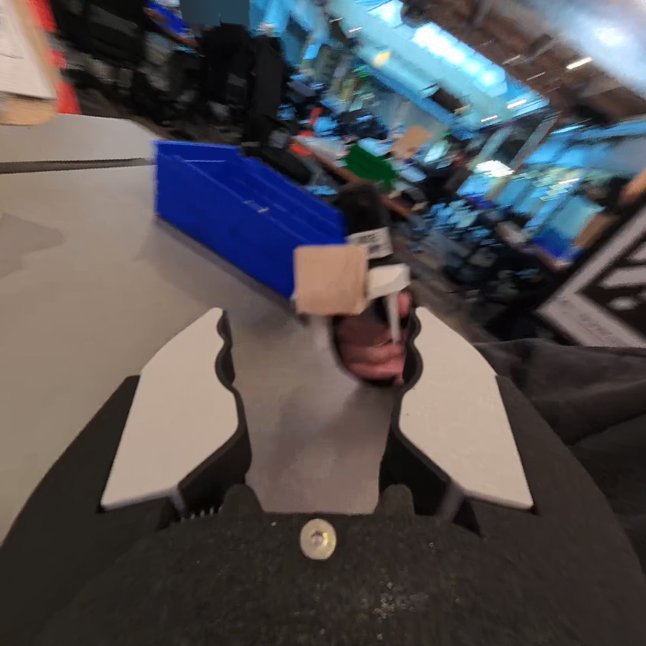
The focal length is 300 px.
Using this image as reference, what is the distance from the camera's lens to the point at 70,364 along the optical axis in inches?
9.82

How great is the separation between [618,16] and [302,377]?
4.55m

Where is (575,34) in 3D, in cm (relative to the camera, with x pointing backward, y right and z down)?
(-302.0, 245.4, -279.3)

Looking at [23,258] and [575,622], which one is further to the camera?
[23,258]

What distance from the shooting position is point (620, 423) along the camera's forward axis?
0.31 metres

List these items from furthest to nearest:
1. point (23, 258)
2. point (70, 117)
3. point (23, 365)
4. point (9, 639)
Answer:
1. point (70, 117)
2. point (23, 258)
3. point (23, 365)
4. point (9, 639)

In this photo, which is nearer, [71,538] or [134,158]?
[71,538]

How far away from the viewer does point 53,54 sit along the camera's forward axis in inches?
51.74

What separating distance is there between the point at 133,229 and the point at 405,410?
471 millimetres

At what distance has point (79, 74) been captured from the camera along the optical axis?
2.39m

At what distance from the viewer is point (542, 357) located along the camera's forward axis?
0.41 m

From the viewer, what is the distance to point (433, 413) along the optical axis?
7.5cm

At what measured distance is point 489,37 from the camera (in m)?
4.70

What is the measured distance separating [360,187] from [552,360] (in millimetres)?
340

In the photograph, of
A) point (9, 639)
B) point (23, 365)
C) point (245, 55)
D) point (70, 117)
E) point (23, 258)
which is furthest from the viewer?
point (245, 55)

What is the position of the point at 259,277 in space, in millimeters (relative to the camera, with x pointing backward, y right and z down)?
(-460, -96, -67)

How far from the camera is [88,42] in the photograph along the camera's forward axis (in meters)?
2.10

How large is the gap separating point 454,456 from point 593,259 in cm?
71.5

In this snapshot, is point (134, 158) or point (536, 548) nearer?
point (536, 548)

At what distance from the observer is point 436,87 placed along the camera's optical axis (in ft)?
7.42

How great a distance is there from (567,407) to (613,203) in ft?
7.67

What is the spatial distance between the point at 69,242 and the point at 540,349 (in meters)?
0.61

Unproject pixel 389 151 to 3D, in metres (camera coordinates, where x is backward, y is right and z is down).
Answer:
(-2.674, 0.581, -1.487)
